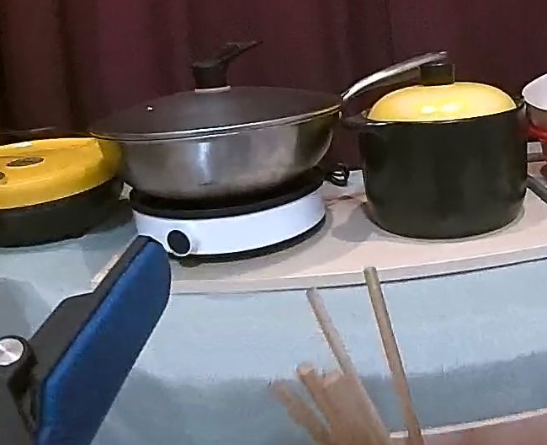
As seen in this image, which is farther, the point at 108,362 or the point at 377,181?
the point at 377,181

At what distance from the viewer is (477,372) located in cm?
44.6

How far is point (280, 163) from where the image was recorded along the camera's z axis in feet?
1.88

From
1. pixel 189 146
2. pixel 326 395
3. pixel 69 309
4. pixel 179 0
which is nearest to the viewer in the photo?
pixel 69 309

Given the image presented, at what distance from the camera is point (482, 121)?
534 millimetres

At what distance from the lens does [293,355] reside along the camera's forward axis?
0.50 metres

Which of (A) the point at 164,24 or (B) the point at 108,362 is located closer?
(B) the point at 108,362

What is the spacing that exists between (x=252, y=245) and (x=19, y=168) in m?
0.34

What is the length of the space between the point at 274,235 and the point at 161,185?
0.455ft

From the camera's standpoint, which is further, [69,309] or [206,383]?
[206,383]

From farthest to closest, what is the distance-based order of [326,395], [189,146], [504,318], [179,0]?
1. [179,0]
2. [189,146]
3. [504,318]
4. [326,395]

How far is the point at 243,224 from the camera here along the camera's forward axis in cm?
57.6

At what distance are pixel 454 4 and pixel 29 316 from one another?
823mm

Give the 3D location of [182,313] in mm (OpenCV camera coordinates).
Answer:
(-98, 98, 542)

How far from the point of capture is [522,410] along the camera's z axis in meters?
0.44

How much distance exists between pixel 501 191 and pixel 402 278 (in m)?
0.16

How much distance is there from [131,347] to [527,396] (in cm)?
44.9

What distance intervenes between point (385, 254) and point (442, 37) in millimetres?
473

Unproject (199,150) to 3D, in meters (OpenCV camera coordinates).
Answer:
(-0.077, -0.072, 0.531)

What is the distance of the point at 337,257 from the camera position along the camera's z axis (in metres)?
0.59

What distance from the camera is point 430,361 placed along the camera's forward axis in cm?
45.9

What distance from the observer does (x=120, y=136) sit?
547 millimetres

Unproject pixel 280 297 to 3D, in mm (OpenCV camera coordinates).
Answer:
(6, 79, 545)
